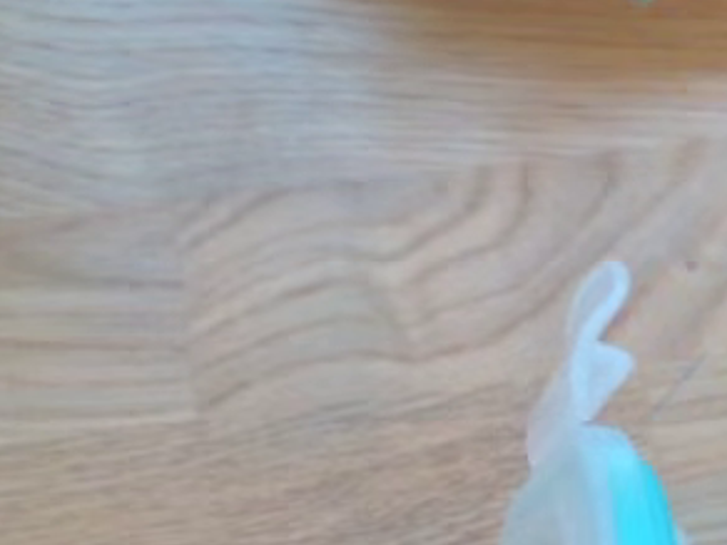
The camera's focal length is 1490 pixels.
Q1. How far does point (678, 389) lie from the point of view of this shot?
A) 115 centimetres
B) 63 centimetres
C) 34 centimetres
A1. C) 34 centimetres

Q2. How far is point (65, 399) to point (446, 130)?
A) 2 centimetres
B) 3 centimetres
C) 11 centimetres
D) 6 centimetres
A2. C) 11 centimetres

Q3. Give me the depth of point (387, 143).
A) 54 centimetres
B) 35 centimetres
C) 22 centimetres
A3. B) 35 centimetres

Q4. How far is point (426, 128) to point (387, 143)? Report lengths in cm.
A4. 1 centimetre

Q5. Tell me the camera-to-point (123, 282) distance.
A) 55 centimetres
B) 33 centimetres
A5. B) 33 centimetres

